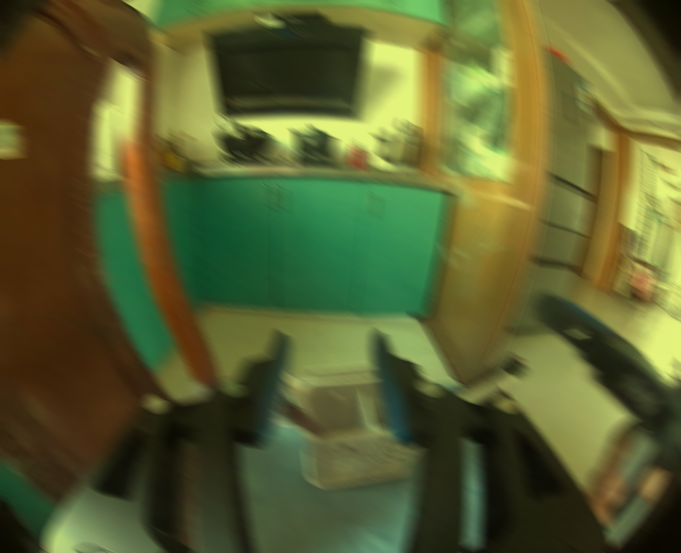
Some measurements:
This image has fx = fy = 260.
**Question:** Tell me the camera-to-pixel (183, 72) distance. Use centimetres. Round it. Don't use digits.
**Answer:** One hundred twenty-seven centimetres.

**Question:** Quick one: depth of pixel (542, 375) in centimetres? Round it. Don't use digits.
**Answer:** One hundred one centimetres.

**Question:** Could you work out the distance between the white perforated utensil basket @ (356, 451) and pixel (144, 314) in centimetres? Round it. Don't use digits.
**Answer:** Ninety-four centimetres.

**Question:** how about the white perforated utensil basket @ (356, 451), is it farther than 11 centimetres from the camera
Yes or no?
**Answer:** Yes.

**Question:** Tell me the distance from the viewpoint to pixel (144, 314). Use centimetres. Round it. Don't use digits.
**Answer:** Eighty-one centimetres.

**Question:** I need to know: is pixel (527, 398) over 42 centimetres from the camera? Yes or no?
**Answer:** Yes.

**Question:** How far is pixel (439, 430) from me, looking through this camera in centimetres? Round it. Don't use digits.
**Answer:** Six centimetres.

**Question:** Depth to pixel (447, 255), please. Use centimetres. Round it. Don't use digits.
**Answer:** One hundred twenty-nine centimetres.

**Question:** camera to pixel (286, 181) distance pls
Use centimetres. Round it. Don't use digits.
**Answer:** One hundred seventeen centimetres.

